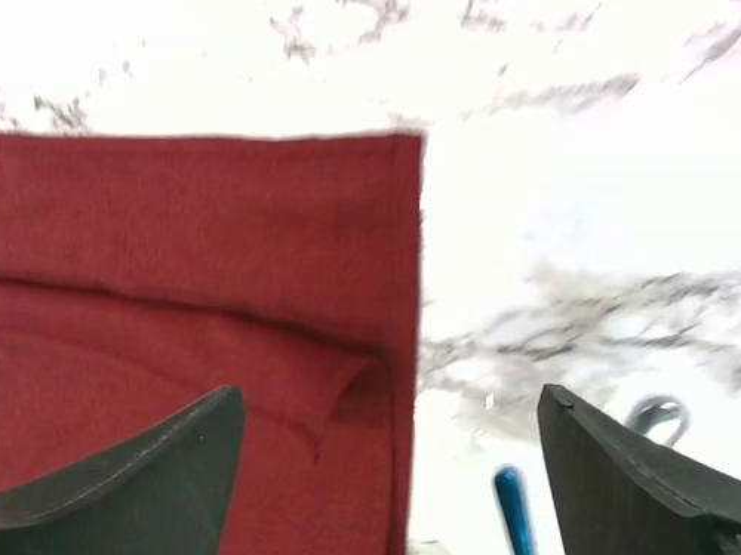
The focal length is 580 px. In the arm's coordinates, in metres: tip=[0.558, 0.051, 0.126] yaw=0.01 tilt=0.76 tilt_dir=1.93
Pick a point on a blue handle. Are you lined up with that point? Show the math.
Blue handle: pixel (509, 493)
Where the gripper would land, going straight down: (473, 330)
Offset right in the image ≈ 0.016 m
Offset up in the image ≈ -0.073 m
Image right, in the arm's axes = (cos(yaw), sin(yaw)) = (cos(0.01), sin(0.01)) = (1.000, 0.010)
Image up, in the arm's axes = (-sin(yaw), cos(yaw)) = (-0.010, 1.000)
Move = offset right · image right + offset up · image up = 0.016 · (1.000, 0.010) + (-0.073) · (-0.010, 1.000) = (0.017, -0.073) m
New position = tip + move = (0.558, 0.051) + (0.017, -0.073) = (0.575, -0.022) m
Distance to move = √(0.017² + (-0.073)²) = 0.075 m
Lined up (within 0.02 m)? 0.075 ≥ 0.02, so no
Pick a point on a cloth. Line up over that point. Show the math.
Cloth: pixel (120, 278)
Where the gripper would land, going straight down: (473, 330)
Offset right in the image ≈ -0.180 m
Offset up in the image ≈ 0.019 m
Image right, in the arm's axes = (cos(yaw), sin(yaw)) = (cos(0.01), sin(0.01)) = (1.000, 0.010)
Image up, in the arm's axes = (-sin(yaw), cos(yaw)) = (-0.010, 1.000)
Move = offset right · image right + offset up · image up = -0.180 · (1.000, 0.010) + 0.019 · (-0.010, 1.000) = (-0.180, 0.017) m
New position = tip + move = (0.558, 0.051) + (-0.180, 0.017) = (0.378, 0.068) m
Distance to move = √((-0.180)² + 0.017²) = 0.181 m
Lined up before moving (within 0.02 m)? 0.181 ≥ 0.02, so no
